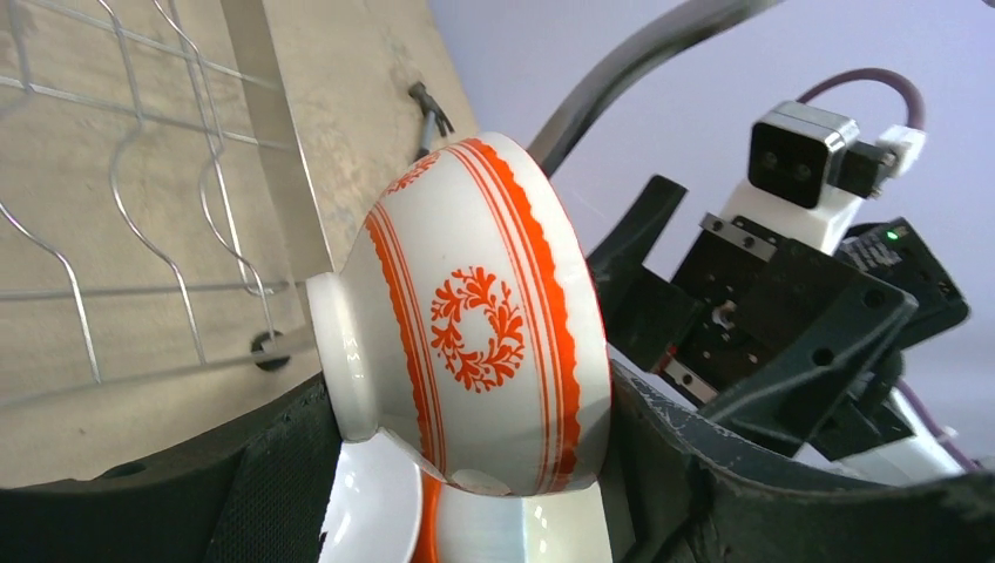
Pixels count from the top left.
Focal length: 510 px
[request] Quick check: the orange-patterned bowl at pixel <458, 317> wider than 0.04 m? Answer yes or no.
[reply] yes
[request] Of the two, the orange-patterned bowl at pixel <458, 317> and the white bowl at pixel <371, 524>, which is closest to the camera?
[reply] the orange-patterned bowl
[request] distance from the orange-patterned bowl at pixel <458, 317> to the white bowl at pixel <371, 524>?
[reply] Straight line: 9.2 in.
